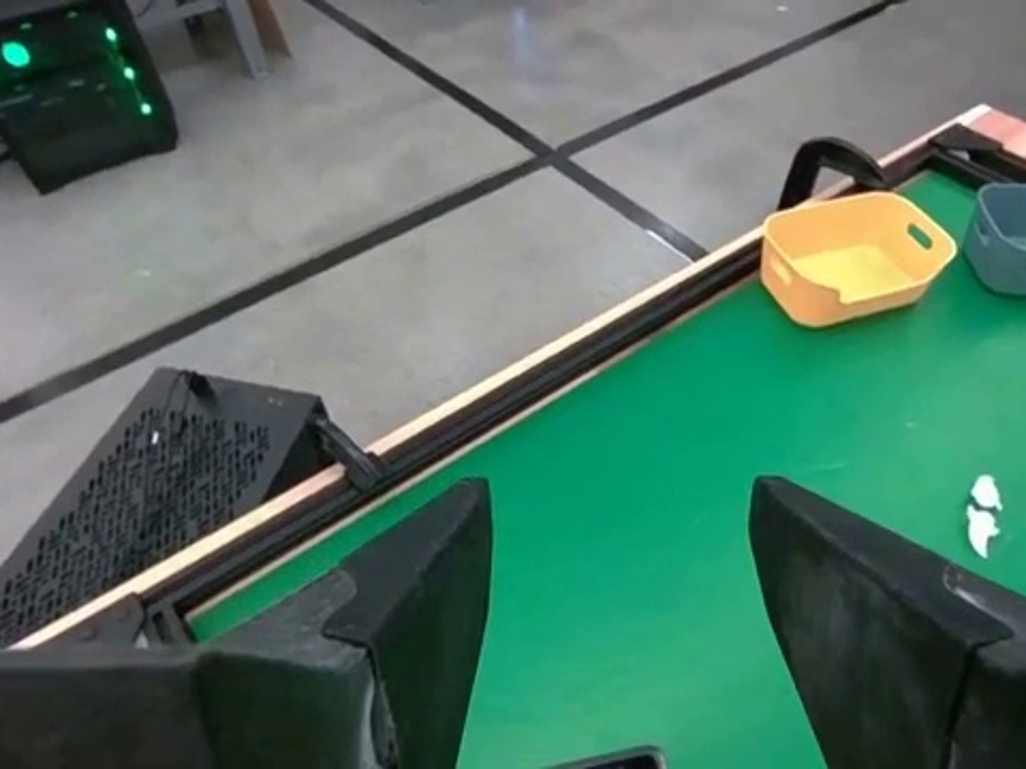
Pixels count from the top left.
the yellow bin at [858, 253] major axis length (cm): 17.4
